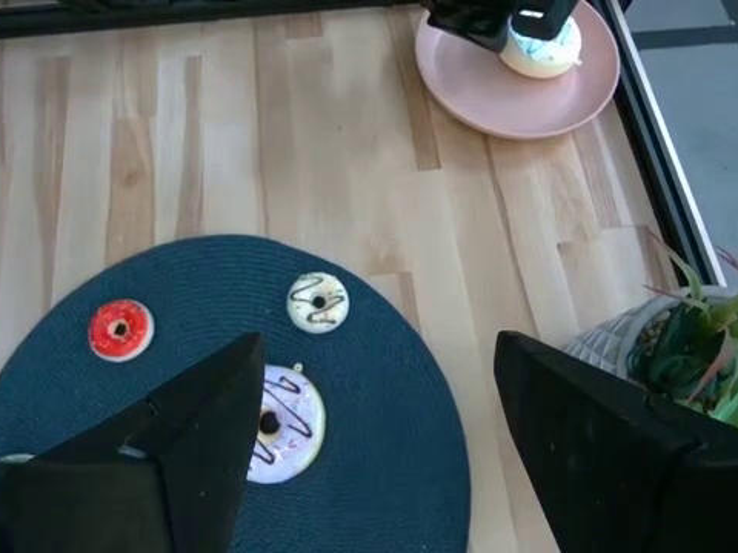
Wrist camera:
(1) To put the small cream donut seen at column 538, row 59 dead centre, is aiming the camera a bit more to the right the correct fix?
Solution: Yes.
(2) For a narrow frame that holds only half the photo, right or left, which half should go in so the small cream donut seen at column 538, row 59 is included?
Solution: Right.
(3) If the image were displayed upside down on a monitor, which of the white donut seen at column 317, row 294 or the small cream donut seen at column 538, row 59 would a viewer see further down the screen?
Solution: The small cream donut.
